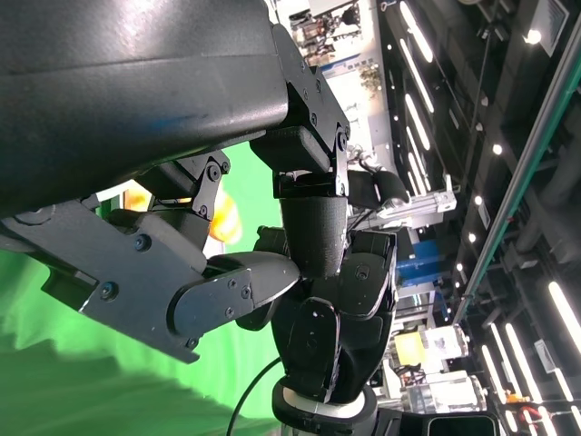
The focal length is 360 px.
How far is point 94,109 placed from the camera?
6.4cm

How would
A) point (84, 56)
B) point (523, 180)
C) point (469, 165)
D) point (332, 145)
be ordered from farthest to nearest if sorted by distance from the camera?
point (469, 165) > point (523, 180) > point (332, 145) > point (84, 56)

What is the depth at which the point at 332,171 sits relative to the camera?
159mm

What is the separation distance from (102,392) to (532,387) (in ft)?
20.165

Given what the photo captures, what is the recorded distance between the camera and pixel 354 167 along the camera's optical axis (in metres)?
2.470

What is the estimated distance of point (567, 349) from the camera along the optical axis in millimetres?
4407

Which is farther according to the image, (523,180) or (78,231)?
(523,180)

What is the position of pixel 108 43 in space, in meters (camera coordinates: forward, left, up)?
(0.066, 0.035, 0.033)

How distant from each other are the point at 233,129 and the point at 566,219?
4.978m

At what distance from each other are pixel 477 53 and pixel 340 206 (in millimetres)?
5231

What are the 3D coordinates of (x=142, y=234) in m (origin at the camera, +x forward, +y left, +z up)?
(0.097, 0.042, -0.004)

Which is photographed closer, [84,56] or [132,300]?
[84,56]

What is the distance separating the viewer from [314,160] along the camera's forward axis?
14.4 cm

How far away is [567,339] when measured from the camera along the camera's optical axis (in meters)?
4.456

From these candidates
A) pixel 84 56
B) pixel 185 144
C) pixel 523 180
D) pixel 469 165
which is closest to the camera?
pixel 84 56

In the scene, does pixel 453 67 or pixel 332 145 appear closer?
pixel 332 145

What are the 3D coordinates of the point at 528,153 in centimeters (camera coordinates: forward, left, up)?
(391.6, -258.8, 72.4)

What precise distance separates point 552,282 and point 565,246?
708mm

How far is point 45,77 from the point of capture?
2.29 inches

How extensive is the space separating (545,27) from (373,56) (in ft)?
7.946

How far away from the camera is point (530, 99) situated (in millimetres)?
4032

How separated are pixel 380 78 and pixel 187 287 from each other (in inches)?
232.84

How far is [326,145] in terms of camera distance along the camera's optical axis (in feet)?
0.482
